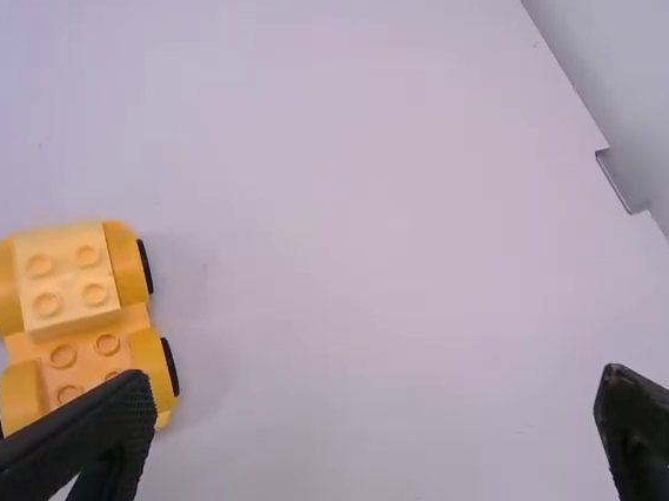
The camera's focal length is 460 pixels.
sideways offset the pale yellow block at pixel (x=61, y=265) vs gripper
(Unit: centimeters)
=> 12.2 centimeters to the left.
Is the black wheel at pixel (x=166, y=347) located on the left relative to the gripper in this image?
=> Yes.
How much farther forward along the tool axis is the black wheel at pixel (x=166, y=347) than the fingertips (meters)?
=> 0.087 meters.
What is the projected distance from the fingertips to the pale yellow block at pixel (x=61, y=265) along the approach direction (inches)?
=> 3.3 inches.
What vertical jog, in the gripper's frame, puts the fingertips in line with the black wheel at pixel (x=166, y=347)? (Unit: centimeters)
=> 6.4 centimeters down.
